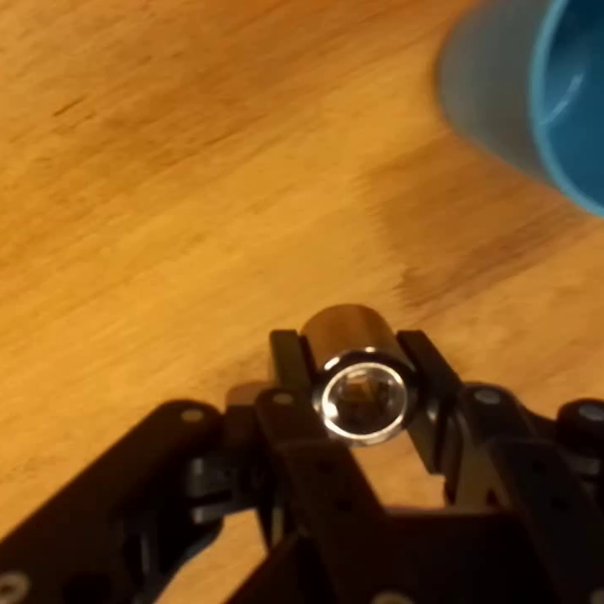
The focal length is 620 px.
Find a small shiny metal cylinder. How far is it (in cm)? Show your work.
Position in the image: (365, 393)
Opposite edges: (348, 305), (372, 443)
Size in pixels = √((372 - 348)² + (443 - 305)²) = 140 px
True size ≈ 3.7 cm
Distance from the camera = focal length · true size / size in pixels = 620 · 3.7 / 140 = 16.4 cm
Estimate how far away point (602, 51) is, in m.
0.208
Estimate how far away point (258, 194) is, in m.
0.228
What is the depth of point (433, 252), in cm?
24.3
